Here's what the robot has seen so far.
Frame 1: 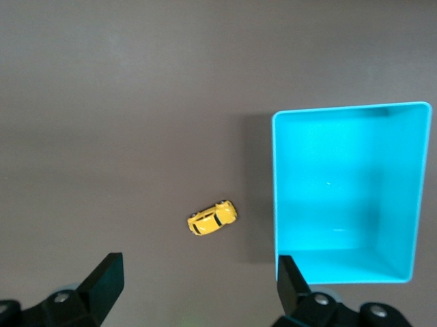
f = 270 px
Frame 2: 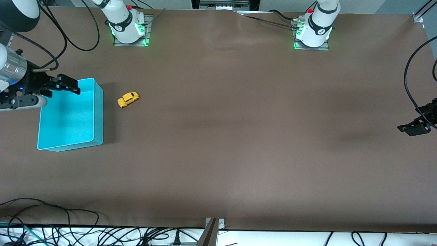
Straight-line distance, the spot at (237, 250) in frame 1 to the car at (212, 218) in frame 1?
The distance is about 113 mm.
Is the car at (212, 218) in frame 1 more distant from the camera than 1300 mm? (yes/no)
no
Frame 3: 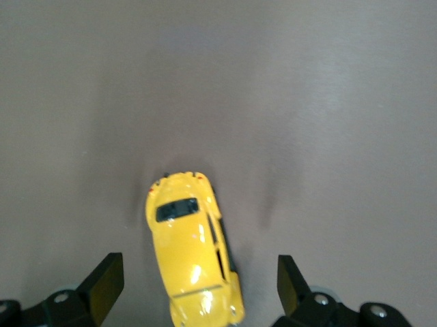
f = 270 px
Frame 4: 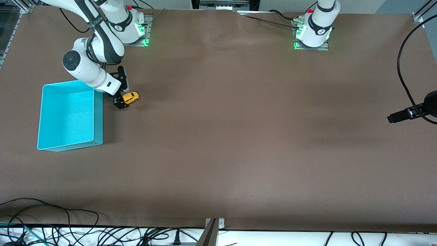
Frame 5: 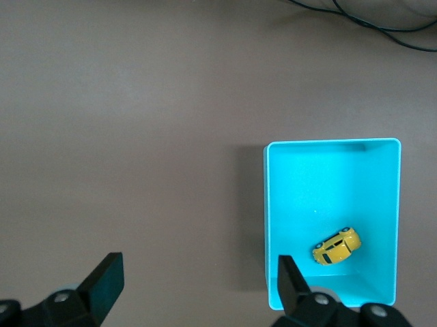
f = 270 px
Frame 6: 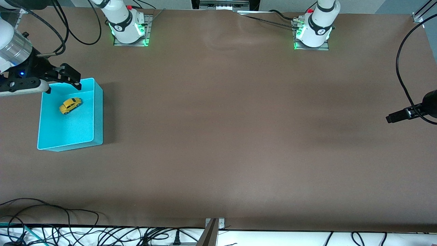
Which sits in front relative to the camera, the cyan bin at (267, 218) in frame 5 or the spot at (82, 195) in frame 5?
That's the cyan bin at (267, 218) in frame 5.
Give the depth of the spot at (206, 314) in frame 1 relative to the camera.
About 638 mm.
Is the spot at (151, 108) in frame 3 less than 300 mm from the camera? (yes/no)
yes
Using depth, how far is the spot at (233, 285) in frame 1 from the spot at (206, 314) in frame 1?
About 108 mm, straight-line.
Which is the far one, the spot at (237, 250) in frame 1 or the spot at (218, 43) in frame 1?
Looks like the spot at (237, 250) in frame 1.
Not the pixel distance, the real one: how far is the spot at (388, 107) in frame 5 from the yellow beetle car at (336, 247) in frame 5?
They're about 321 mm apart.
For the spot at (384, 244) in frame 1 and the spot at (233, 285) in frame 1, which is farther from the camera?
Looks like the spot at (233, 285) in frame 1.
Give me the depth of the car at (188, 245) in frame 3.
157 mm or so.
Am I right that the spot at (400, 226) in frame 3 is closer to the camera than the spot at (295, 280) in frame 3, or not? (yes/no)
no
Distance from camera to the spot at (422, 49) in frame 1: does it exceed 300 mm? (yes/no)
yes
